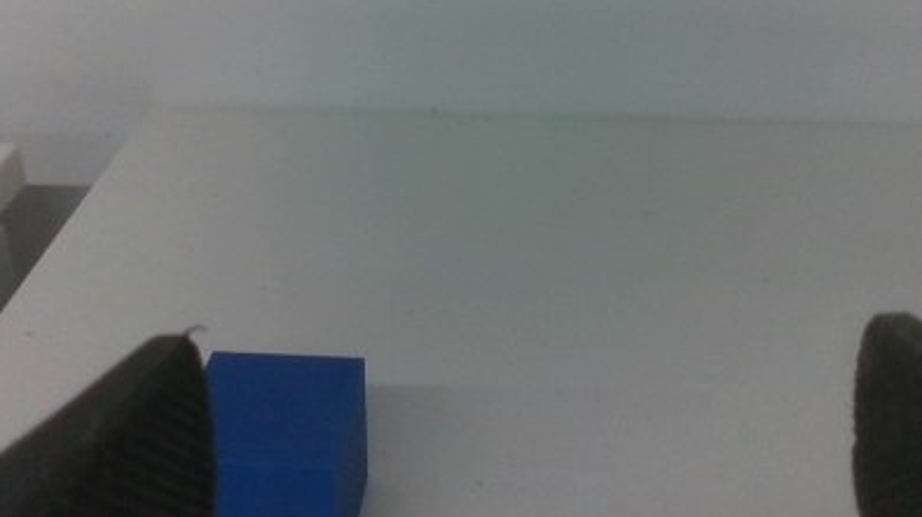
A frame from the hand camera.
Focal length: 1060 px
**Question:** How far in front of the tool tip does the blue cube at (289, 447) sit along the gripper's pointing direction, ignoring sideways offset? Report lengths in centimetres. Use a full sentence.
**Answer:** Counting only the direction the gripper points, the blue cube at (289, 447) is ahead of the jaw tips by 15.5 cm.

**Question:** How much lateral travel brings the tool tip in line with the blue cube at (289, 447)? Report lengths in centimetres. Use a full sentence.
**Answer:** For the fingers to line up with the blue cube at (289, 447), the hand should shift 6.4 cm to the left.

